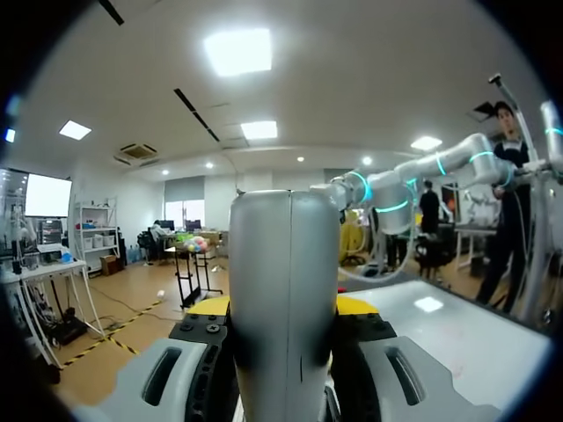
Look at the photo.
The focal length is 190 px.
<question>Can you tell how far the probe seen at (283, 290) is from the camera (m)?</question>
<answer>0.07 meters</answer>
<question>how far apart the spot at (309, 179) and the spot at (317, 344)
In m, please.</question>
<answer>4.98 meters</answer>
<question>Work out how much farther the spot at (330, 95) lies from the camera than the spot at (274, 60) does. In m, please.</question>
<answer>0.66 meters</answer>
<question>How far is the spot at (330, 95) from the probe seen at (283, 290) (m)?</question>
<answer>2.67 meters</answer>
